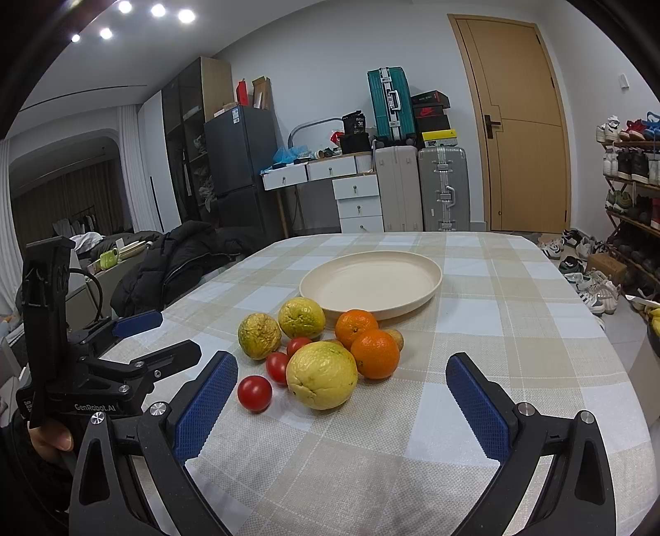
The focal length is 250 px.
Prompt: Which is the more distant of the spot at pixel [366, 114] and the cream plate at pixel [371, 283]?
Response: The spot at pixel [366, 114] sits farther back.

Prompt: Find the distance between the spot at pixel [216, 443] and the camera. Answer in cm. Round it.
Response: About 16 centimeters.

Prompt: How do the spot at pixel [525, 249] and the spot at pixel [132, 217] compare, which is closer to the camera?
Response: The closer one is the spot at pixel [525, 249].

